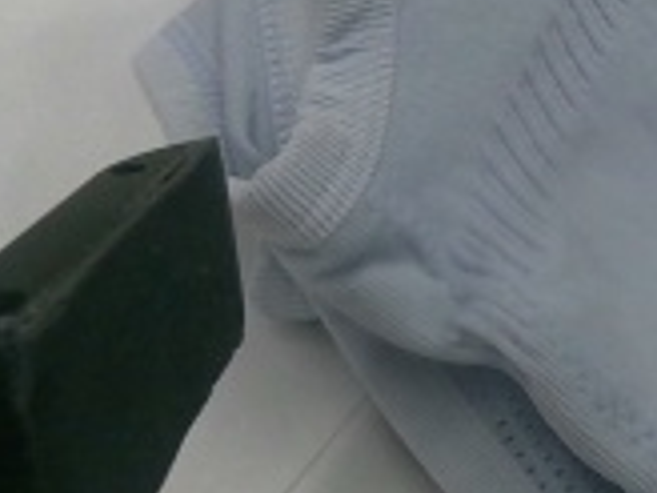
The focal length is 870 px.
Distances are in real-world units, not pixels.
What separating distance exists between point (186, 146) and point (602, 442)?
0.07 m

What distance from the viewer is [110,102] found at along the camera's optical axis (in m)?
0.21

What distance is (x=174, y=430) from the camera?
94mm

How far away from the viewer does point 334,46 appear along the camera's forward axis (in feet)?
0.47

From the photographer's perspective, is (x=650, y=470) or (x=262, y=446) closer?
(x=650, y=470)

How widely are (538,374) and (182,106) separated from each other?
0.07 metres

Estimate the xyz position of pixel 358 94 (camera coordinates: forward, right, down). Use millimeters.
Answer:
(139, 5, -24)

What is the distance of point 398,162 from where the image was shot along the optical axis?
138mm

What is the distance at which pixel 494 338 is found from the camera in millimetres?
130

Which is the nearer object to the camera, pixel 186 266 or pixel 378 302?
pixel 186 266

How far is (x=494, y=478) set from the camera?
0.15 meters

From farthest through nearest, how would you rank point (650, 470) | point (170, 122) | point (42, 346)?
point (170, 122) → point (650, 470) → point (42, 346)

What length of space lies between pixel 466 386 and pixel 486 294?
0.080 ft

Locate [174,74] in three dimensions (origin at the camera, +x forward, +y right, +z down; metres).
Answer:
(0.159, -0.025, -0.029)

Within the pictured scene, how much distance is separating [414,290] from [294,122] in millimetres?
32

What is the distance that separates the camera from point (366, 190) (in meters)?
0.14

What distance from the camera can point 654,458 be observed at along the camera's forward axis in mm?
124

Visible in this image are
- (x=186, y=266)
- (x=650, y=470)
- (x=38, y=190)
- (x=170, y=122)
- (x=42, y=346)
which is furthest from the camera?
(x=38, y=190)

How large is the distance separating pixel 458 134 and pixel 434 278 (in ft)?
0.08

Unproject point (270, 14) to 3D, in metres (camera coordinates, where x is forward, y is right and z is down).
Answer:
(0.154, -0.009, -0.039)

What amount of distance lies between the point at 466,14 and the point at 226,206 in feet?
0.22

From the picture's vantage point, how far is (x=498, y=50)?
0.15 meters

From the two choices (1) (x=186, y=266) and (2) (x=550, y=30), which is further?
(2) (x=550, y=30)
